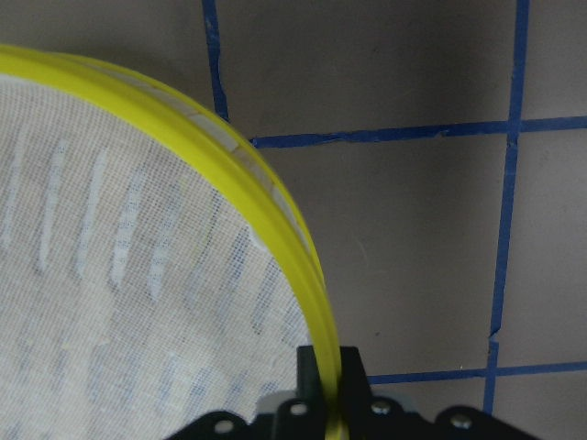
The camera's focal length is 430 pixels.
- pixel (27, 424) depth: 0.175 m
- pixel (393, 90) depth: 0.338 m
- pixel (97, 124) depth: 0.136 m
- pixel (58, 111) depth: 0.135 m
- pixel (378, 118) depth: 0.345 m
